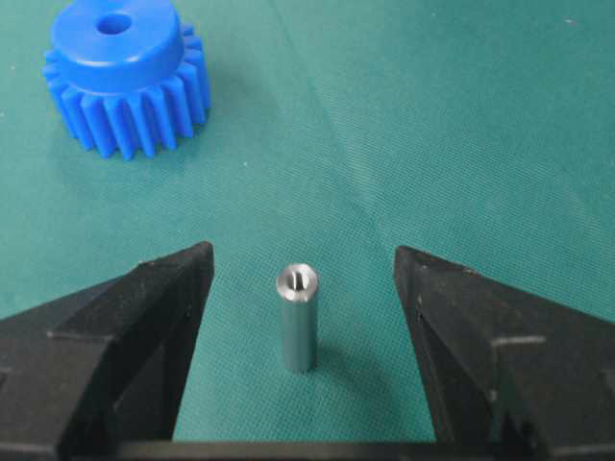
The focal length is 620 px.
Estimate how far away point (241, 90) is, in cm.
28.6
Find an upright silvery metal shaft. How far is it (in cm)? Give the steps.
Pixel: (295, 319)
Edges: (281, 318), (317, 318)
Span in the image = 317 - 281 = 36 px
Physical span ≈ 1.1 cm
Distance from the camera = focal length · physical span / span in the image = 620 · 1.1 / 36 = 18.9 cm
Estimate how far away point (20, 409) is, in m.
0.079
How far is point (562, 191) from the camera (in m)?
0.250
